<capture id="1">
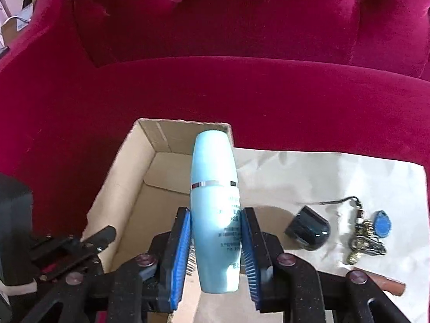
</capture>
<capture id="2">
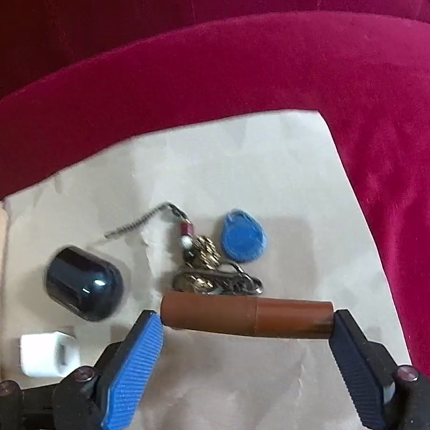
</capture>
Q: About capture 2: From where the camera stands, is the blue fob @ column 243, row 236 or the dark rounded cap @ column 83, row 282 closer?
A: dark rounded cap
